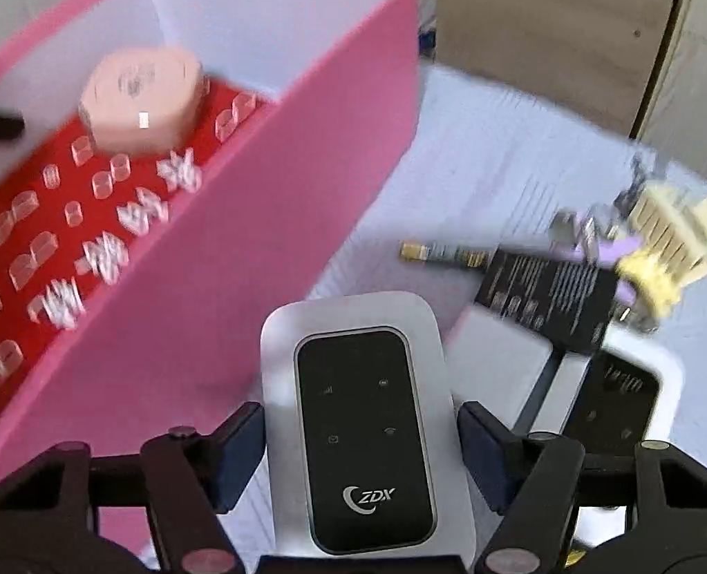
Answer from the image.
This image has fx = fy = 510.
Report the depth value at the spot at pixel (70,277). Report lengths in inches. 9.5 inches
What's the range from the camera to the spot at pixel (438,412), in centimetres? 13.4 centimetres
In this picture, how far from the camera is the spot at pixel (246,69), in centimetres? 31.1 centimetres
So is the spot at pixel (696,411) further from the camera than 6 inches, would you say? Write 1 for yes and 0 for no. 1
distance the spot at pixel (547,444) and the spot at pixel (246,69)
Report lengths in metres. 0.301 metres
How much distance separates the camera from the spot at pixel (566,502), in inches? 2.7 inches
